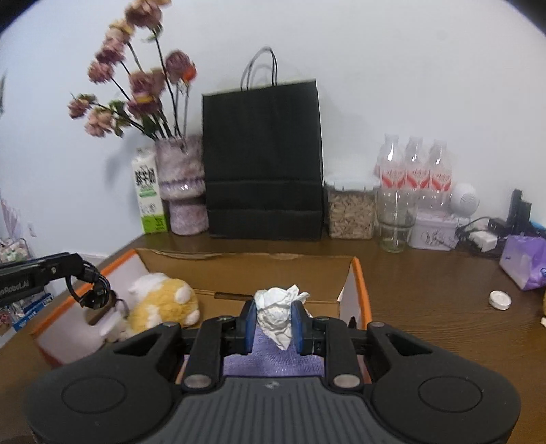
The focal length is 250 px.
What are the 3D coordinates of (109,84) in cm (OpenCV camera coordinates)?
(-54.7, -53.8, 58.0)

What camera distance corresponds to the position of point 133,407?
40 millimetres

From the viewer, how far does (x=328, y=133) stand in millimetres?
541

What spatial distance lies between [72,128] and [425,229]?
1.20 m

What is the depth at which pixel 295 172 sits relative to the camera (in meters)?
0.48

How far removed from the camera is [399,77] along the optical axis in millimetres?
438

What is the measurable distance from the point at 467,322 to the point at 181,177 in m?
0.60

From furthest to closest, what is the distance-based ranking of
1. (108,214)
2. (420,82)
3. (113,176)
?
1. (108,214)
2. (113,176)
3. (420,82)

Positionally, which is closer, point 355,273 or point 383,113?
point 355,273

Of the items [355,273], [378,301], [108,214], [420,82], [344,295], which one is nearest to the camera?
[355,273]

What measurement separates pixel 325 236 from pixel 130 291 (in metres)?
0.40

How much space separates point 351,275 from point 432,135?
45.5 cm

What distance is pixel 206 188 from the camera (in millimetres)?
544

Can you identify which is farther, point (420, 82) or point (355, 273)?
point (420, 82)

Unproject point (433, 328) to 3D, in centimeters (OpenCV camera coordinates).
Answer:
(20.1, 10.3, 26.2)

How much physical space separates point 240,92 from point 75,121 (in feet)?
2.43

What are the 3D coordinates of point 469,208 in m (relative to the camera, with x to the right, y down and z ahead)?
(0.462, -0.089, 0.464)

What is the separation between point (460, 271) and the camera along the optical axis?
0.37 m

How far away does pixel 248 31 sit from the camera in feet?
1.51

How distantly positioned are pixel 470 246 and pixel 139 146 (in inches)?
36.73

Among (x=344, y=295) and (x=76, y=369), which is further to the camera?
(x=344, y=295)

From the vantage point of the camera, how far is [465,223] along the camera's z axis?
481 mm

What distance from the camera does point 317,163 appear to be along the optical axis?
46.3 centimetres
